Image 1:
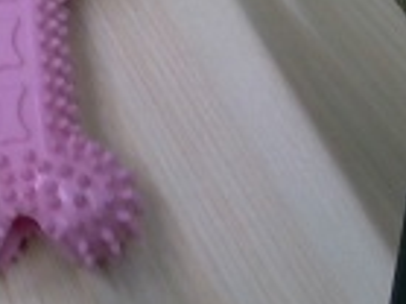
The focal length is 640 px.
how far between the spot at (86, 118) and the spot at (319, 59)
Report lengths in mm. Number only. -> 72
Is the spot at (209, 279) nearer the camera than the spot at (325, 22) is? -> yes
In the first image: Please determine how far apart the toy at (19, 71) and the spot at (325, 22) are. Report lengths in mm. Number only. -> 96
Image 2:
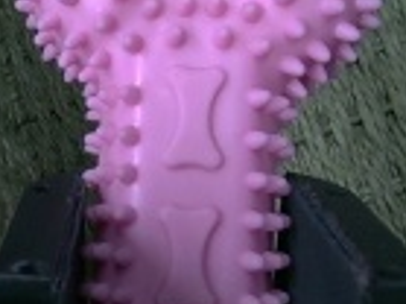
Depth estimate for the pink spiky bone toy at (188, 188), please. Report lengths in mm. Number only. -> 78
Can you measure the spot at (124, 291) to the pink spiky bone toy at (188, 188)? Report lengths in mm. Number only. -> 15
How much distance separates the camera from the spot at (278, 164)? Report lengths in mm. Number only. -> 83
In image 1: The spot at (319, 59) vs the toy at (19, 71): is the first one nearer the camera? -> no
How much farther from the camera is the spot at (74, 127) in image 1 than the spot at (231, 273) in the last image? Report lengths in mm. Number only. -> 86
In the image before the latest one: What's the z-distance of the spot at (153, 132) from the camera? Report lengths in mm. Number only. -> 187
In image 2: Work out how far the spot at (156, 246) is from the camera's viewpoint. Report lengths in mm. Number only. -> 77
